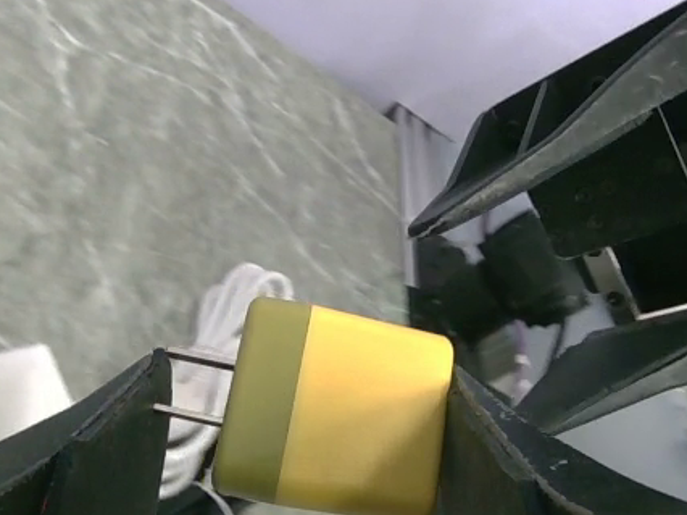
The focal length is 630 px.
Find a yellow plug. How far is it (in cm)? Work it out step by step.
Pixel: (336, 409)
Opposite edges: (231, 394), (443, 429)
Span in the image = √((443 − 231)² + (429 − 394)²) = 215 px
Real span ≈ 4.3 cm
Distance = focal length × real span ÷ span in the image = 630 × 4.3 ÷ 215 = 12.6 cm
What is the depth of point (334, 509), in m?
0.122
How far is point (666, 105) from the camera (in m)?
0.194
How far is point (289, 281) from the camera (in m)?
0.429
